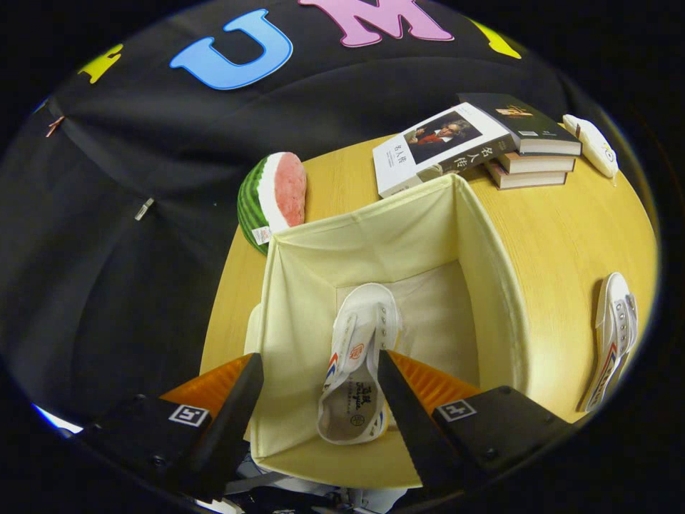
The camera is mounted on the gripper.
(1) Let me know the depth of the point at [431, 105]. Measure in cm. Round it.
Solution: Close to 50 cm.
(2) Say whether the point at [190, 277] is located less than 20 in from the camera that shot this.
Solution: no
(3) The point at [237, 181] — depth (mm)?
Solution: About 762 mm from the camera.
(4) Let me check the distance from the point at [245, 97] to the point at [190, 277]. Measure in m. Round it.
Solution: Looks like 0.81 m.
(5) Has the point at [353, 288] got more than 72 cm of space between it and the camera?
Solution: no
